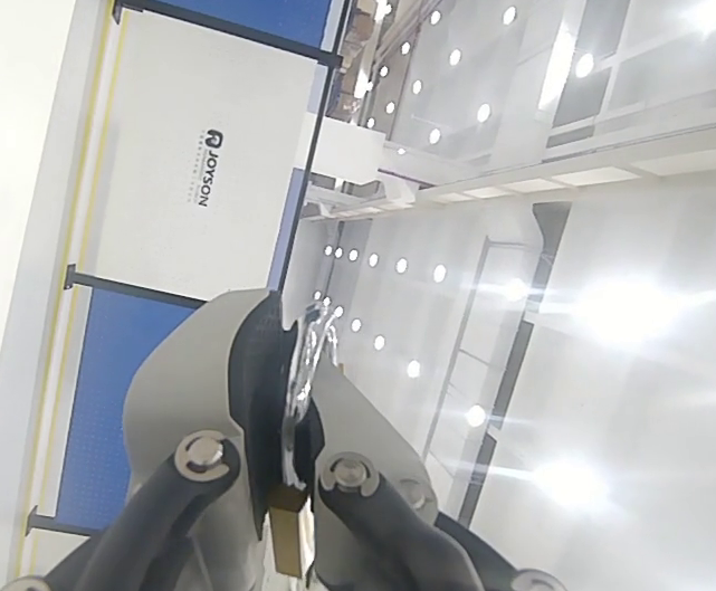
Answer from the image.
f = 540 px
Which is farther out, pixel (581, 6) or pixel (351, 152)? Format: JSON Answer: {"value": "pixel (351, 152)"}
Which is farther out, pixel (626, 122) or pixel (120, 329)? Format: JSON Answer: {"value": "pixel (626, 122)"}
Which is farther out, pixel (82, 102) or pixel (549, 476)? Format: JSON Answer: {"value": "pixel (549, 476)"}
Estimate the distance from the camera to pixel (544, 403). Answer in centimeters. Format: JSON Answer: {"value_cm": 553}
How far does pixel (351, 152) sit from pixel (120, 329) (centimeters)? Format: JSON Answer: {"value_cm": 585}
